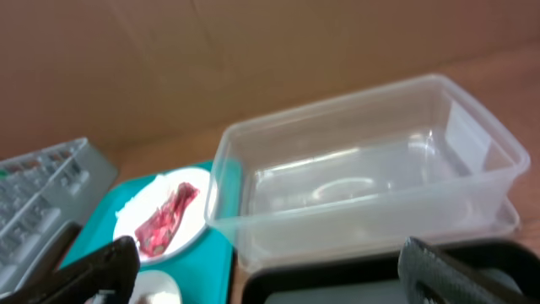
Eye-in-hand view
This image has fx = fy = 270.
(1) what's the side-to-side gap from the fingers to the teal tray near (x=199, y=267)
Solution: 95 mm left
(2) Does the TCP fall short of the teal tray after 400 mm along its heading?
Solution: No
(3) how far up or down should you move the gripper, in its own frame, to line up on the teal tray?
Solution: 230 mm down
